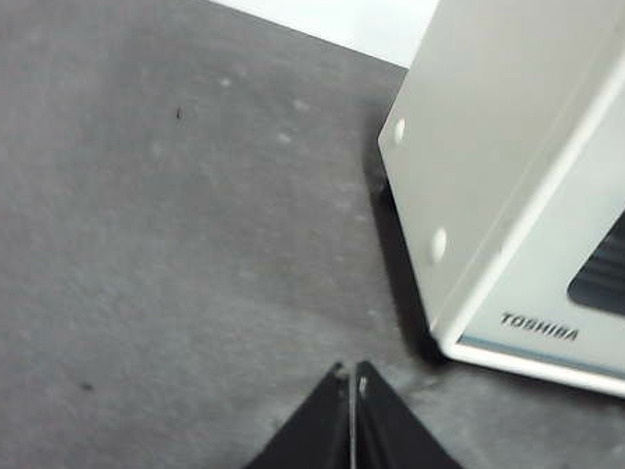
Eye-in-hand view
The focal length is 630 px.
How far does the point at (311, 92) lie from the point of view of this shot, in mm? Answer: 574 mm
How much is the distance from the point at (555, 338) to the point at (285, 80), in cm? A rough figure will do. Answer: 37 cm
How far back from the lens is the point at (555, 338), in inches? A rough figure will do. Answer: 12 in
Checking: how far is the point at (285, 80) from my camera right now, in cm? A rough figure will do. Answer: 58 cm
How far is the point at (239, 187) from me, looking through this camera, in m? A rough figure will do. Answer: 0.40 m
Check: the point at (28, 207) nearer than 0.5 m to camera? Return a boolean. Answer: true
